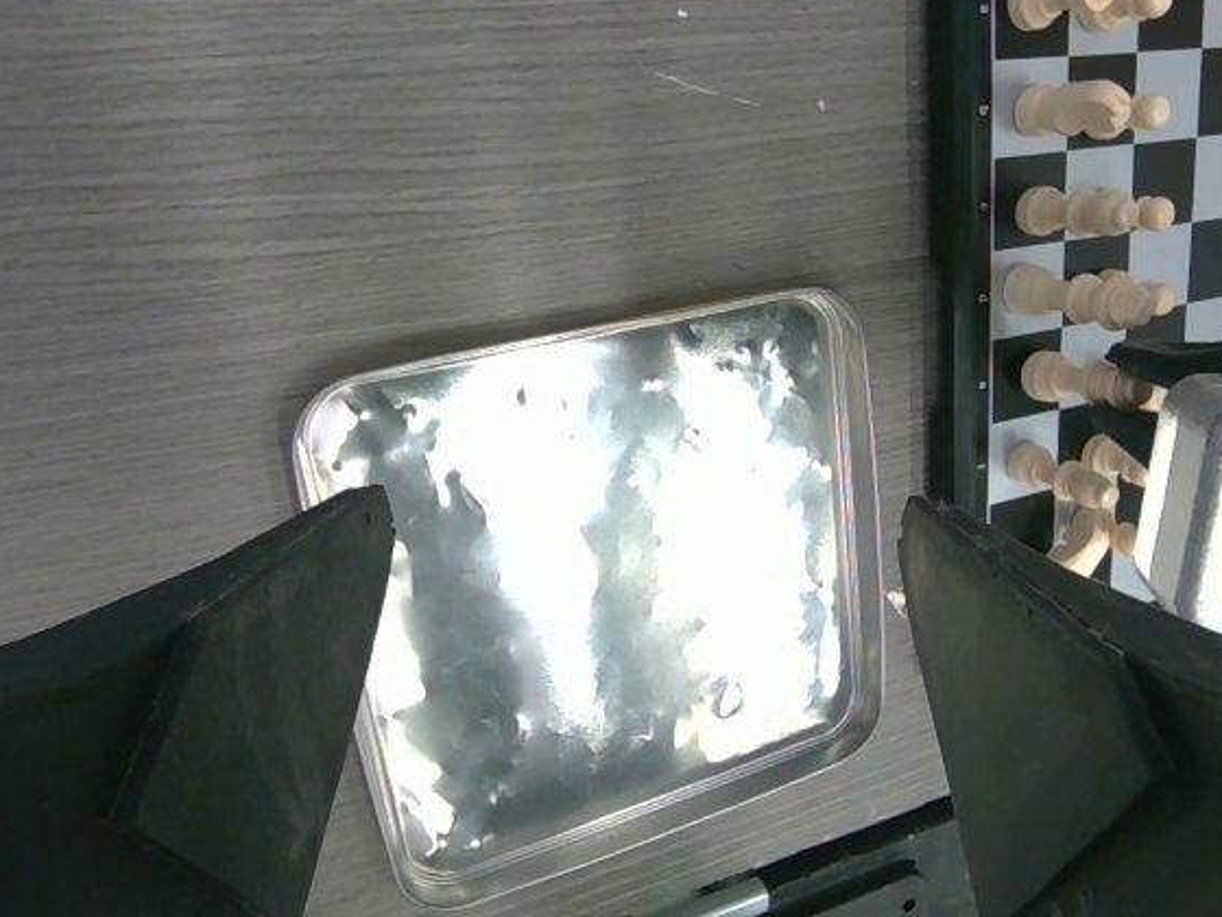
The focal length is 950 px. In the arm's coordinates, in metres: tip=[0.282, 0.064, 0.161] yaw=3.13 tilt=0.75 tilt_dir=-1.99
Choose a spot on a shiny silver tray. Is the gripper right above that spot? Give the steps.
Shiny silver tray: at (623, 664)
Where the gripper would land: (475, 368)
Gap right in the picture ≈ 0.048 m
Gap up in the picture ≈ -0.107 m
Picture right, in the arm's axes = (cos(yaw), sin(yaw)) = (cos(3.13), sin(3.13)) = (-1.000, 0.012)
Picture up, in the arm's axes = (-sin(yaw), cos(yaw)) = (-0.012, -1.000)
Move = gap right · picture right + gap up · picture up = 0.048 · (-1.000, 0.012) + (-0.107) · (-0.012, -1.000) = (-0.047, 0.108) m
Target = tip + move = (0.282, 0.064) + (-0.047, 0.108) = (0.235, 0.172) m
Distance to move = √((-0.047)² + 0.108²) = 0.118 m
Lined up (within 0.02 m)? 0.118 ≥ 0.02, so no
